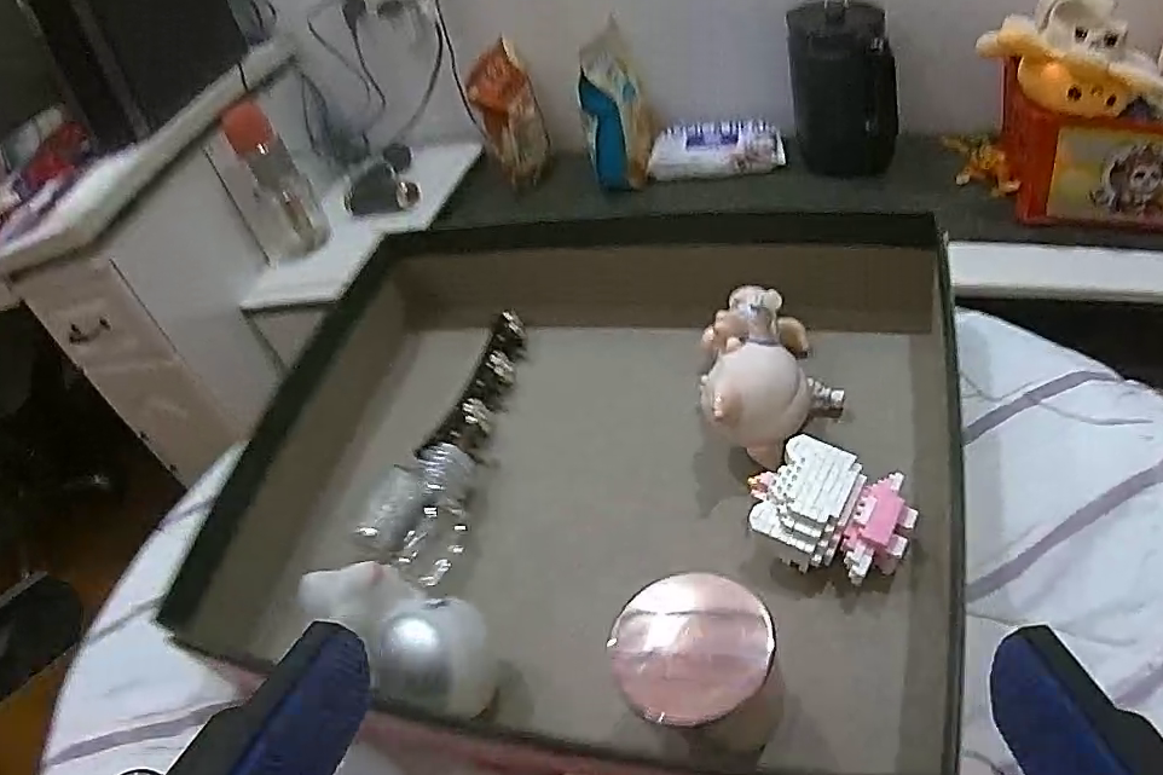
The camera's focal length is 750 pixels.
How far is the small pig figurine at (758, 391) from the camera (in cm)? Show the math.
Actual size ≈ 3.9 cm
Endpoints: (716, 427), (796, 359)
Apparent size = √((796 - 716)² + (427 - 359)²) = 105 px
Depth = focal length · actual size / apparent size = 750 · 3.9 / 105 = 27.9 cm
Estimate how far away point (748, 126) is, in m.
1.07
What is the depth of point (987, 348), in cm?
31.9
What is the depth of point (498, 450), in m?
0.33
